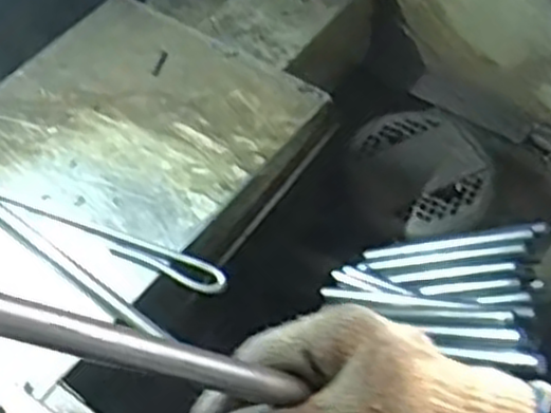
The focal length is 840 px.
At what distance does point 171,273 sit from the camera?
2.342ft

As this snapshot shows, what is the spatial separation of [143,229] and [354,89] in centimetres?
54.4

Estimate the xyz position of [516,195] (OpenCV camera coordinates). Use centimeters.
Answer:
(29.6, -1.3, 106.1)

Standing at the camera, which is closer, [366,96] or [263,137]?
[263,137]

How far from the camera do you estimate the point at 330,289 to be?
0.85m

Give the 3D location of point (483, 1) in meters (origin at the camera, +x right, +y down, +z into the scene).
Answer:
(0.244, -0.242, 1.005)

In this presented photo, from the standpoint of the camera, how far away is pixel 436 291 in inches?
32.58

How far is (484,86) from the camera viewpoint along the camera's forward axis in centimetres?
108.4

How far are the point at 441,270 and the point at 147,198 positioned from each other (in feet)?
0.97

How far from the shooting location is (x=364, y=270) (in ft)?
2.85

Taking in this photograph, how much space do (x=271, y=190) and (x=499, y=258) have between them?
0.741 ft

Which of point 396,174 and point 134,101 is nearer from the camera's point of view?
point 134,101

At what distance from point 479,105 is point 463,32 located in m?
0.10

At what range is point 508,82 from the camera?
1061 millimetres

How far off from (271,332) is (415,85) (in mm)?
806

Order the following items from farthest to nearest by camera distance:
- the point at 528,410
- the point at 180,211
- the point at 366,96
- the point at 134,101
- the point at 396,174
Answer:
the point at 366,96
the point at 396,174
the point at 134,101
the point at 180,211
the point at 528,410

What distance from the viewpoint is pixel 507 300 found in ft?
2.60

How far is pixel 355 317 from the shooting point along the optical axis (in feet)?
1.28

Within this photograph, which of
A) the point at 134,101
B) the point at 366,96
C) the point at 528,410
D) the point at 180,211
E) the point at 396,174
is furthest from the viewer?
the point at 366,96

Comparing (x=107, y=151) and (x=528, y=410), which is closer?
(x=528, y=410)

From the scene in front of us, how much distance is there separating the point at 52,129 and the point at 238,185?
0.653 ft

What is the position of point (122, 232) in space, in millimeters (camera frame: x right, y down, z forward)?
(-137, 24, 747)

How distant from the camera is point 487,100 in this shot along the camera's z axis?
108.2cm
